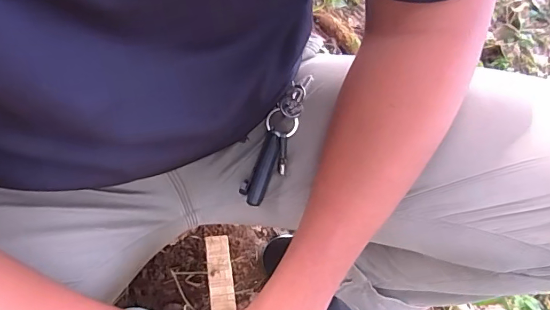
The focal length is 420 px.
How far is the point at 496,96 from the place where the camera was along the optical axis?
1.105ft

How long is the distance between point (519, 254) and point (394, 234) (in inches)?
3.99

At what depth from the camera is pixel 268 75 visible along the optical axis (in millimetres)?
340

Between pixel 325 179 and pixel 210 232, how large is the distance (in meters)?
0.41

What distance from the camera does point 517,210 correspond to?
32.1cm

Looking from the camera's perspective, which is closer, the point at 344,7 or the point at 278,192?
the point at 278,192

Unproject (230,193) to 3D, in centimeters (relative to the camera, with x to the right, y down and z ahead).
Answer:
(-4.3, 3.7, 40.6)

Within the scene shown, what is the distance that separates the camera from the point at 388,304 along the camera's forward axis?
0.51 metres

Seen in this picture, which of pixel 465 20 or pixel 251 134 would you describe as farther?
pixel 251 134

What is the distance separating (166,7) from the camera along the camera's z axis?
21.6 cm

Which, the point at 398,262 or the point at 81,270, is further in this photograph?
the point at 398,262

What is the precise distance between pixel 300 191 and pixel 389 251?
129mm

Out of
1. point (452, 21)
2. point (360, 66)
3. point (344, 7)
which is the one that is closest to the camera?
point (452, 21)

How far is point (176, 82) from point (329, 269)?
179mm

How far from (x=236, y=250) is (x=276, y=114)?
0.35 metres

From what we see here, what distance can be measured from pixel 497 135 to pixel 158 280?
50.7cm

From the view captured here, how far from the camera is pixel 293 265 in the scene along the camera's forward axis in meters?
0.32

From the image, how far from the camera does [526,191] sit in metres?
0.32

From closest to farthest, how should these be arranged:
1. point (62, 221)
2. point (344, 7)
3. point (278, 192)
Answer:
1. point (62, 221)
2. point (278, 192)
3. point (344, 7)

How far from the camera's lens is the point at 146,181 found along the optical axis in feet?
1.23

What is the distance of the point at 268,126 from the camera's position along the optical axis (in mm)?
389

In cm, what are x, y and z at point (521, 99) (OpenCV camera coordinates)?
(19.4, -4.4, 33.0)

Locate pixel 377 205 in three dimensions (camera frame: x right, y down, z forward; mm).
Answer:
(74, 37, 306)
